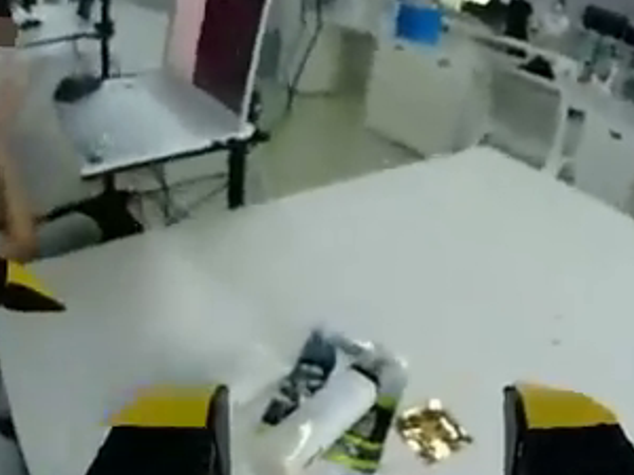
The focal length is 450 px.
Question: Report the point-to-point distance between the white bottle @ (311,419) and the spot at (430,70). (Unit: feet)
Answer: 8.6

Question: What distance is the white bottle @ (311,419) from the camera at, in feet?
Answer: 1.2

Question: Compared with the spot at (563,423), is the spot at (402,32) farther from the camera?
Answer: yes

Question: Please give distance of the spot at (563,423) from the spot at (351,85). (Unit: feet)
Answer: 12.6

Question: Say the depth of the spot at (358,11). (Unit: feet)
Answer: 10.4

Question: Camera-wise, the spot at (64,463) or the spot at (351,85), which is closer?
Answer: spot at (64,463)

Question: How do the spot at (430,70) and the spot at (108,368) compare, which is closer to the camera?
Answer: spot at (108,368)

